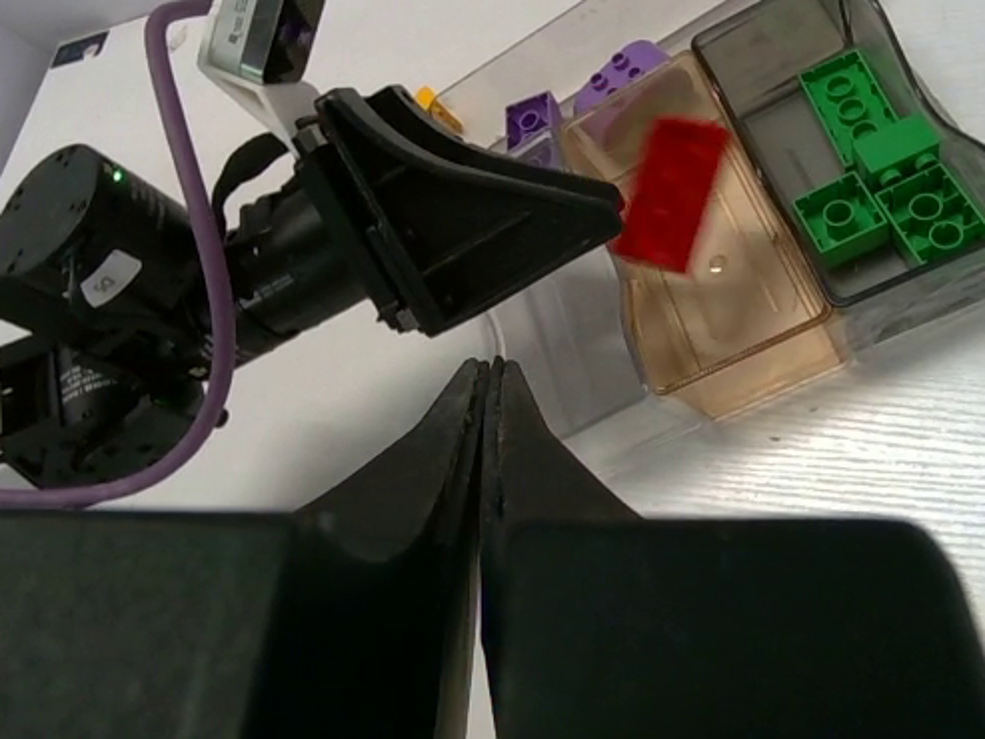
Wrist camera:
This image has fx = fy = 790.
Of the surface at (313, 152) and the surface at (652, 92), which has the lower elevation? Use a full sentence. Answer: Of the surface at (313, 152) and the surface at (652, 92), the surface at (652, 92) is lower.
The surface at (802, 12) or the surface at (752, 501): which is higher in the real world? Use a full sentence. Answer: The one that's higher is the surface at (802, 12).
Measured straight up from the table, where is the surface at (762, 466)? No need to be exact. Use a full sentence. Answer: The surface at (762, 466) is 0 cm above the table.
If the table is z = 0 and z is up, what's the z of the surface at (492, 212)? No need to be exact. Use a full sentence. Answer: Relative to the table, the height of the surface at (492, 212) is 14 cm.
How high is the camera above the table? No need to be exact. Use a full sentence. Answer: The camera is 37 cm above the table.
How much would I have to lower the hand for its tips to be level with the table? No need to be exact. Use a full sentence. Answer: The tool tip's height over the table is 24 cm.
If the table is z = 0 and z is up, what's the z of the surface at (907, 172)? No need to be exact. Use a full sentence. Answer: Relative to the table, the height of the surface at (907, 172) is 3 cm.
